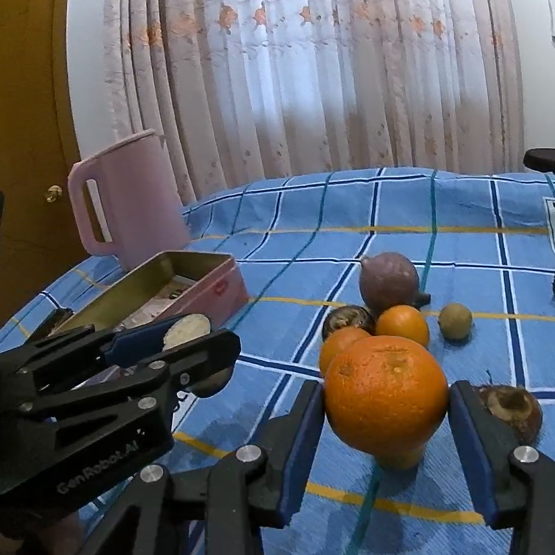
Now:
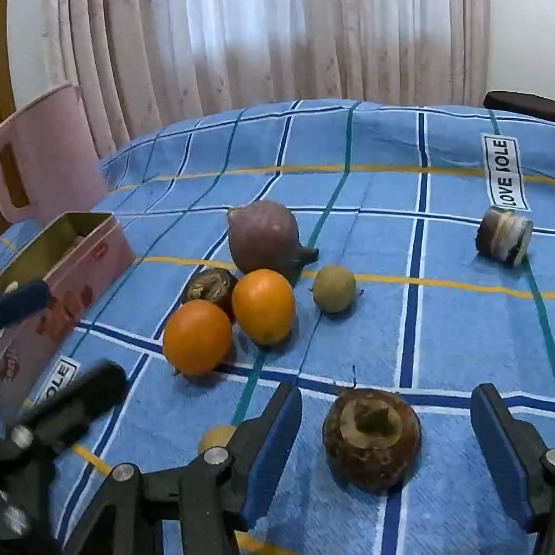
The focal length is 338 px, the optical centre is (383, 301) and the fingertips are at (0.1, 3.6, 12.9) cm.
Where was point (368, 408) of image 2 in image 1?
[506, 394]
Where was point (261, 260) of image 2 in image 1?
[394, 299]
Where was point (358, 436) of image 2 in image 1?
[503, 412]
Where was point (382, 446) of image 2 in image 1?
[521, 418]
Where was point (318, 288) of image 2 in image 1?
[445, 320]
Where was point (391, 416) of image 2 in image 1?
[524, 397]
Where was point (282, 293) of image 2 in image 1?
[421, 322]
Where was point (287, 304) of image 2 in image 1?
[425, 331]
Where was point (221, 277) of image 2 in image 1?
[359, 312]
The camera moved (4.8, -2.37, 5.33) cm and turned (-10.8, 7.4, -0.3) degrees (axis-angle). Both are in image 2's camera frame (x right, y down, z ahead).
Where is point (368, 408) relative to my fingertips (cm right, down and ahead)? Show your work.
Same point in image 1: (506, 394)
Lens distortion: too large to triangulate
Depth by eye ≈ 11.8 cm
Right of the camera ≈ -0.6 cm
Down from the camera ≈ 3.9 cm
Offset = (right, down, depth) − fingertips = (-0.6, 3.9, 11.8) − (0.1, 3.6, 12.9) = (-0.7, 0.3, -1.1) cm
Between the fingers? yes
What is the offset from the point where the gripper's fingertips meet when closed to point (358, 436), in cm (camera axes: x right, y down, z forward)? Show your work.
Same point in image 1: (503, 412)
Lens distortion: too large to triangulate
Depth by eye ≈ 11.3 cm
Right of the camera ≈ -0.9 cm
Down from the camera ≈ 4.8 cm
Offset = (right, down, depth) − fingertips = (-0.9, 4.8, 11.3) − (0.1, 3.6, 12.9) = (-1.0, 1.2, -1.6) cm
Between the fingers? yes
